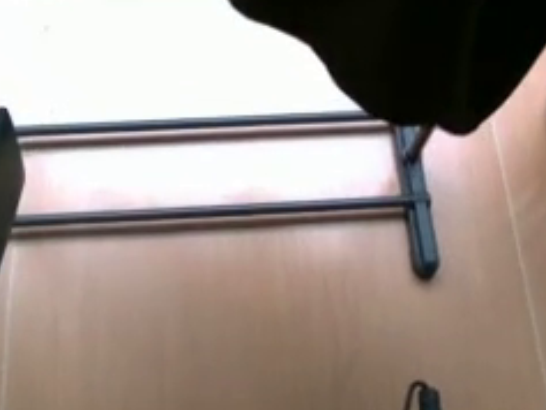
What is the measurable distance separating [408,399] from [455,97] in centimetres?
58.7

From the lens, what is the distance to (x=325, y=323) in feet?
3.863

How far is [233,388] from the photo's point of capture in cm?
112.5

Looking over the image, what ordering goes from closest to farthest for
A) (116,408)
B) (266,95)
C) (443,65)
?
1. (443,65)
2. (116,408)
3. (266,95)

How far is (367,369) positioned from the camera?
3.771 feet

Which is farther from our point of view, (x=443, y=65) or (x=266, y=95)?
(x=266, y=95)

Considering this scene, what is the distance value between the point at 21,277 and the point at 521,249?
81.3cm

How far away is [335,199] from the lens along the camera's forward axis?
1.266m

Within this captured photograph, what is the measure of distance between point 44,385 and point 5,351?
0.274ft

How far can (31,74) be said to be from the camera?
1.332m

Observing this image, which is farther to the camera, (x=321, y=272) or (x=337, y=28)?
(x=321, y=272)

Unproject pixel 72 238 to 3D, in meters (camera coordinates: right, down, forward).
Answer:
(-0.330, 0.053, 1.213)

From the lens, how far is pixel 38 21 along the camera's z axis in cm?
138.2

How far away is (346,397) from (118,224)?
45.5 cm

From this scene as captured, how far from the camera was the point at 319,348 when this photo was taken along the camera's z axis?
115.9cm

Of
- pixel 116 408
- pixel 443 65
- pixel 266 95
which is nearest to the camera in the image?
pixel 443 65

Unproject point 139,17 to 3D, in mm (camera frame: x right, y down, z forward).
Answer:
(-258, -362, 1399)

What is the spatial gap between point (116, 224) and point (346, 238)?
1.249 feet

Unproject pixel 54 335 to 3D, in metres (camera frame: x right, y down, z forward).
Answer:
(-0.338, 0.199, 1.144)

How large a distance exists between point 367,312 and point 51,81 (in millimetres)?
690

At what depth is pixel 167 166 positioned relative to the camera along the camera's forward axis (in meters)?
1.275

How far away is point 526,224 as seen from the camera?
4.154 feet

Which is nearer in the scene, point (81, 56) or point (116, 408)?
point (116, 408)
